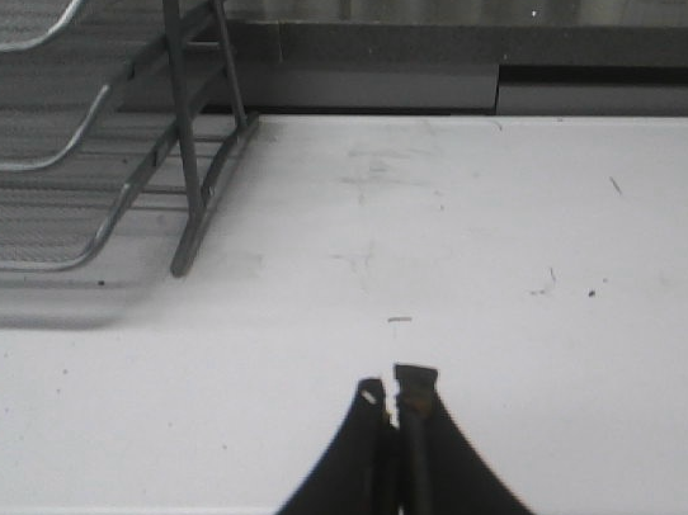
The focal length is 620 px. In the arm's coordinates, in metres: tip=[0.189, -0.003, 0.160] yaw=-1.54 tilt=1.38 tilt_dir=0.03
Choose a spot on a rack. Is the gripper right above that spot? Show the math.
Rack: at (72, 154)
Spot straight below the gripper: below the image
Error right in the image ≈ -0.170 m
Error up in the image ≈ 0.230 m
Image right, in the arm's axes = (cos(yaw), sin(yaw)) = (cos(-1.54), sin(-1.54)) = (0.031, -1.000)
Image up, in the arm's axes = (-sin(yaw), cos(yaw)) = (1.000, 0.031)
Move = error right * image right + error up * image up = -0.170 * (0.031, -1.000) + 0.230 * (1.000, 0.031) = (0.225, 0.177) m
New position = tip + move = (0.189, -0.003) + (0.225, 0.177) = (0.414, 0.174) m
Distance to move = sqrt(0.225^2 + 0.177^2) = 0.286 m
Lined up (within 0.02 m)? 0.286 >= 0.02, so no
